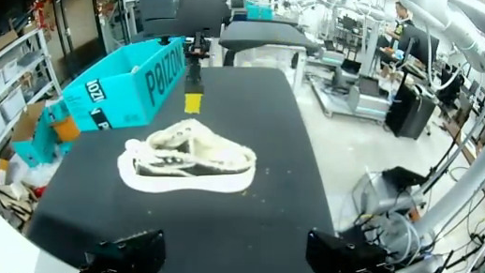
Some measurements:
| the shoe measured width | 122 mm |
